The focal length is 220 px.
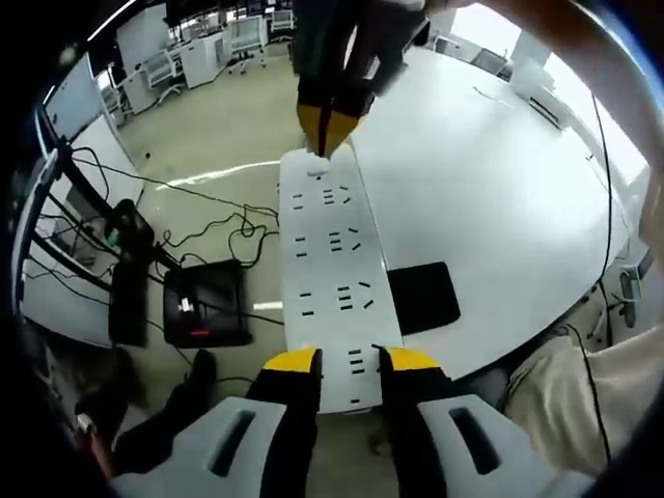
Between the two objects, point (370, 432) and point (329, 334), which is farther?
point (370, 432)

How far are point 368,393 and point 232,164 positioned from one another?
1.482 m

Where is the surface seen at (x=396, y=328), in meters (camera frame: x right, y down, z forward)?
(0.032, 0.051, 0.130)

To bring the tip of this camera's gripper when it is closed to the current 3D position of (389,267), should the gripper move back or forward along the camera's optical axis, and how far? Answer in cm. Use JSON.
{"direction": "forward", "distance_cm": 4.0}

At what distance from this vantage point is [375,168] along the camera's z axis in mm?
210

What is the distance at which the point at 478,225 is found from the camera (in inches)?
7.62

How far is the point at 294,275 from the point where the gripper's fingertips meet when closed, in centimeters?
5.1

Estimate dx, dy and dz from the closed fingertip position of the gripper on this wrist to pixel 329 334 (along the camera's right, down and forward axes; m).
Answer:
(-0.008, 0.003, 0.004)

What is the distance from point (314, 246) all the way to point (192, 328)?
0.924 metres

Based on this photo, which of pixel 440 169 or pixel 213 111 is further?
pixel 213 111

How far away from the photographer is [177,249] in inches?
36.31

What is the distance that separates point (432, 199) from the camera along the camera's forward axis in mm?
200

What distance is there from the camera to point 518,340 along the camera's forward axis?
143 mm

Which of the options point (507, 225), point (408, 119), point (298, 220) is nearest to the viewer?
point (298, 220)

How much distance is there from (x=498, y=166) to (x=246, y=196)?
3.844ft

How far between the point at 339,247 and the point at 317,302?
0.137 ft

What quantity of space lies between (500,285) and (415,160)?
0.530ft

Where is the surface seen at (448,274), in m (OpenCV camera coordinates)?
(0.083, 0.021, 0.164)

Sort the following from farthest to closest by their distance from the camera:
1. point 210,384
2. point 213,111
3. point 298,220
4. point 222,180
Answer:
point 213,111 > point 222,180 > point 210,384 > point 298,220

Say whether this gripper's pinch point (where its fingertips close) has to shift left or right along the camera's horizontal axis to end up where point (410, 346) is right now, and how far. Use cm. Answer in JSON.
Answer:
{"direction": "right", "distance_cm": 4.7}

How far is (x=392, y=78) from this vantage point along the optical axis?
0.334 feet

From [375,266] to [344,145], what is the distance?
0.428ft

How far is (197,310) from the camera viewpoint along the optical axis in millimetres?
751

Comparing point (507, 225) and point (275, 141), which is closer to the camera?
point (507, 225)

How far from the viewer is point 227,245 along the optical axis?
968mm

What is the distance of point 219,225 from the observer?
1008 mm

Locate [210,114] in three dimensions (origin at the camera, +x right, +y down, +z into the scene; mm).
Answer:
(-1339, -1304, 1518)
